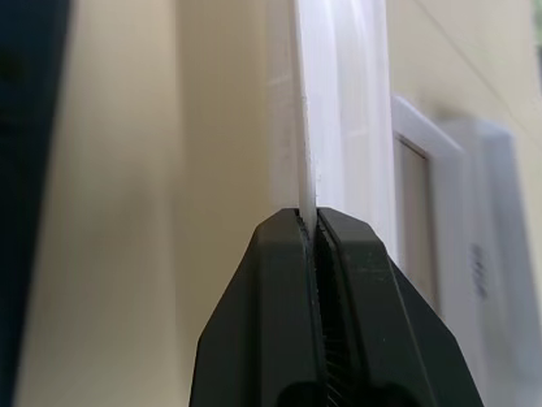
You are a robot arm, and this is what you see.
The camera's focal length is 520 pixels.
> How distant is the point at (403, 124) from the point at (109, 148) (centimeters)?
Roughly 17.0 cm.
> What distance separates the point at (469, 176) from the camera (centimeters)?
Roughly 28.6 cm.
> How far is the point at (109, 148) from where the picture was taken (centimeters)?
Roughly 11.2 cm.
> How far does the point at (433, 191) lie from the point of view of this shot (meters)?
Roughly 0.284 m.
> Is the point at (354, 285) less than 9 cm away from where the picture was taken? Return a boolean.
True
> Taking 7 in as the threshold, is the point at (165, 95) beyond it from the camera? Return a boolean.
False
